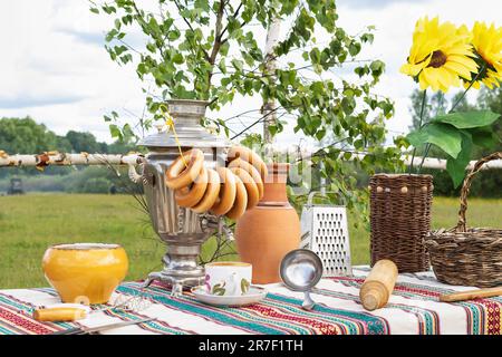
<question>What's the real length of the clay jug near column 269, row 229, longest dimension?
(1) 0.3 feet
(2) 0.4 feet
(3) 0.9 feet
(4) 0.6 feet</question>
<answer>(3) 0.9 feet</answer>
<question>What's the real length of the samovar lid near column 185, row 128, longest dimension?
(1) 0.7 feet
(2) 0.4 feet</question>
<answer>(1) 0.7 feet</answer>
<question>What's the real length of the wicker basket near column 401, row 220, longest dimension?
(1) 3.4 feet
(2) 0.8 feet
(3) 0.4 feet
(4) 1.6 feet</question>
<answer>(2) 0.8 feet</answer>
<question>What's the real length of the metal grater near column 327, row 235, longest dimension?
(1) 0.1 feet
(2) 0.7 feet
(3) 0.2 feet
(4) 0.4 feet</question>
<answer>(2) 0.7 feet</answer>
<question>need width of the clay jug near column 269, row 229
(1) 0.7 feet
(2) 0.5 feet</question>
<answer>(2) 0.5 feet</answer>
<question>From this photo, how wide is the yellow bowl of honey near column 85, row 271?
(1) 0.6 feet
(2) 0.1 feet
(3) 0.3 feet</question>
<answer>(1) 0.6 feet</answer>
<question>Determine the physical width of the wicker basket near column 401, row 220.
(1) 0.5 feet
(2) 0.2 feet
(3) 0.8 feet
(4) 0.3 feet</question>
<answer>(1) 0.5 feet</answer>
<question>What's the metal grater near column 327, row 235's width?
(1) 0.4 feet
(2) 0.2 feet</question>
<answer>(1) 0.4 feet</answer>
